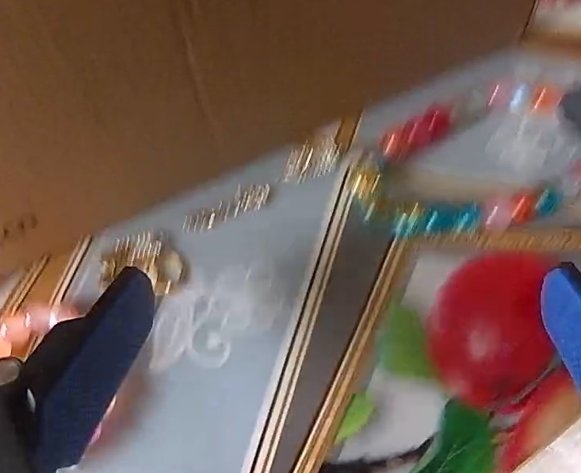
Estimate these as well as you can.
the spot at (x=571, y=223) depth: 0.151 meters.
distance between the spot at (x=314, y=314) and the spot at (x=380, y=117): 0.076 meters.
range to the spot at (x=85, y=129): 0.117 meters.
camera depth of the spot at (x=579, y=348): 0.087 meters.
closer to viewer the spot at (x=36, y=187) vs the spot at (x=314, y=314): The spot at (x=36, y=187).
